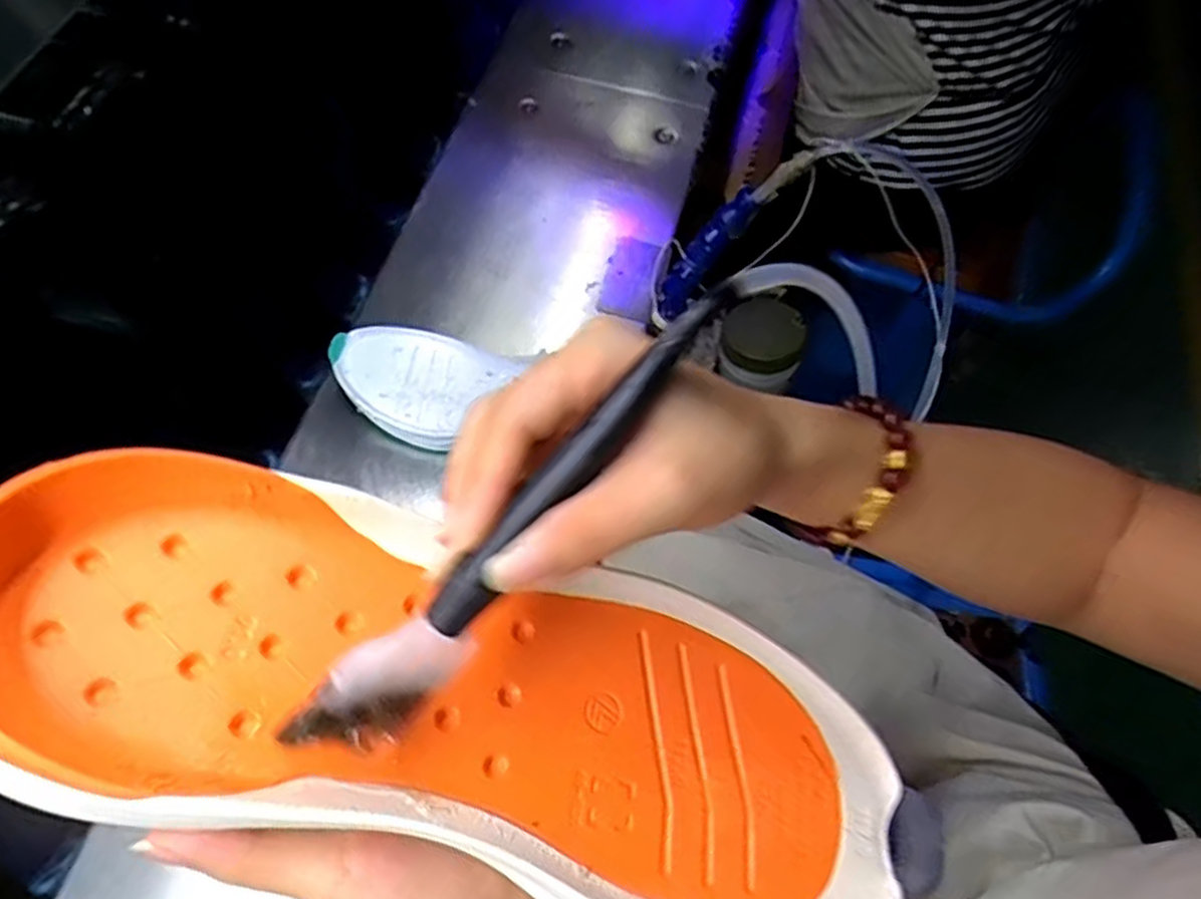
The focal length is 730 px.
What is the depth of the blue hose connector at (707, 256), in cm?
53.4
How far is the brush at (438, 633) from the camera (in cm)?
20.2
